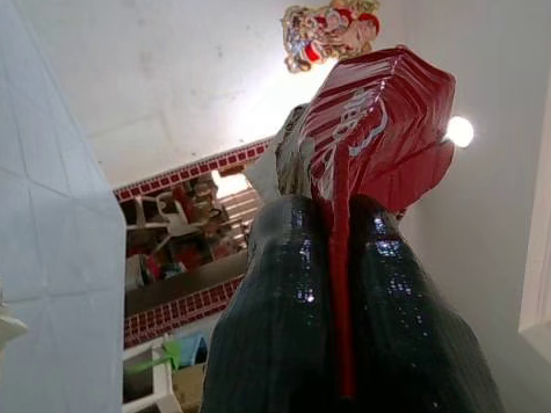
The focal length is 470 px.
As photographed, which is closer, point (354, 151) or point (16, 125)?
point (354, 151)

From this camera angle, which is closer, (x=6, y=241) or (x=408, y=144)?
(x=408, y=144)

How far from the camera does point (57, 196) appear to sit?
1.511ft

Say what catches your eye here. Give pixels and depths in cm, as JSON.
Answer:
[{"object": "red packet", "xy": [378, 128], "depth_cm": 11.1}]

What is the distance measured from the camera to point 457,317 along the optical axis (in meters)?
0.06

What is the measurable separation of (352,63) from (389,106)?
1.56 inches

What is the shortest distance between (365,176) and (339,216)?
0.118ft

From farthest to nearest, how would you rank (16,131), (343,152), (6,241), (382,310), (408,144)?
(16,131) > (6,241) > (408,144) > (343,152) > (382,310)

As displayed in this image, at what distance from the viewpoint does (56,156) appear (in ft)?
1.64

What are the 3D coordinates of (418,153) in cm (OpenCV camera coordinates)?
(3.9, -1.4, 12.7)

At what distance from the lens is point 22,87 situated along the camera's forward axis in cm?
46.6

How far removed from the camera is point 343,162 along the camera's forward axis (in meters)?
0.09

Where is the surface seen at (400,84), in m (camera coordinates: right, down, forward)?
(0.034, -0.034, 0.127)

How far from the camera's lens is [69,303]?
39.7 cm

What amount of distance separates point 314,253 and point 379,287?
0.01m

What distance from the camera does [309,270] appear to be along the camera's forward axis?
2.64 inches

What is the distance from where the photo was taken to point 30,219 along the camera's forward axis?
14.78 inches
